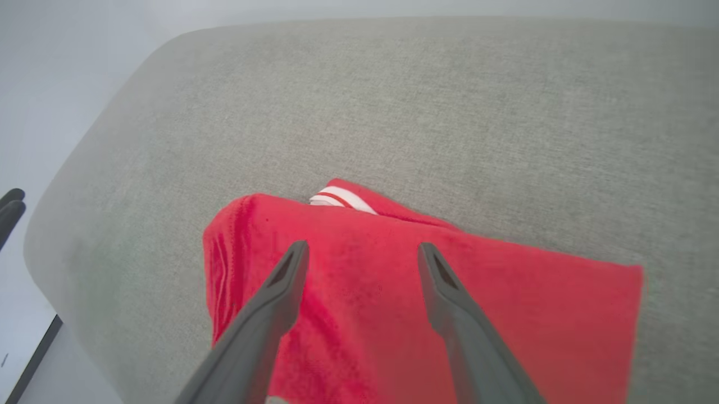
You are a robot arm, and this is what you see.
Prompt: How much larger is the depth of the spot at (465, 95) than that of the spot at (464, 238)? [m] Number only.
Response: 0.065

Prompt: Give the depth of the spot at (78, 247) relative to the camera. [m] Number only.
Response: 0.322

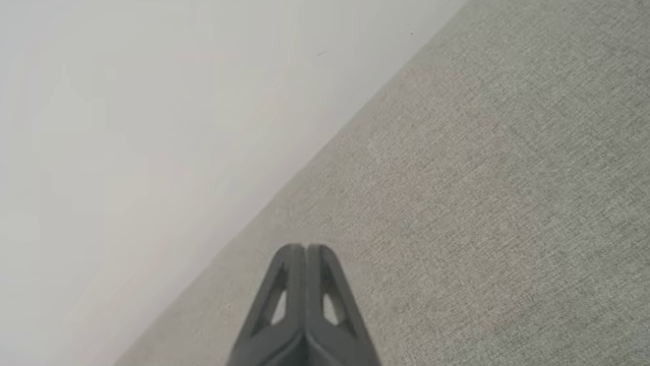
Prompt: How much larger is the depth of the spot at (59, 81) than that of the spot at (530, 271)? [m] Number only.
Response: 0.285

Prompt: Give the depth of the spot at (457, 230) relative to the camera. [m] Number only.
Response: 0.247

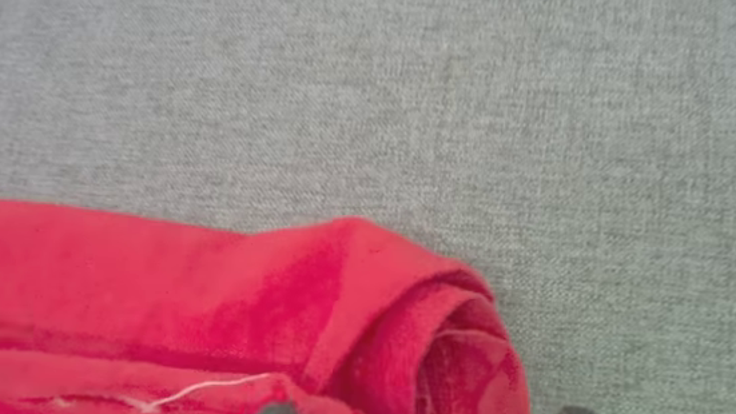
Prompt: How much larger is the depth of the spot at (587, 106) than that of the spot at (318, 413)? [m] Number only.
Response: 0.042

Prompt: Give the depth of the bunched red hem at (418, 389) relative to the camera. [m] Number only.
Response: 0.119

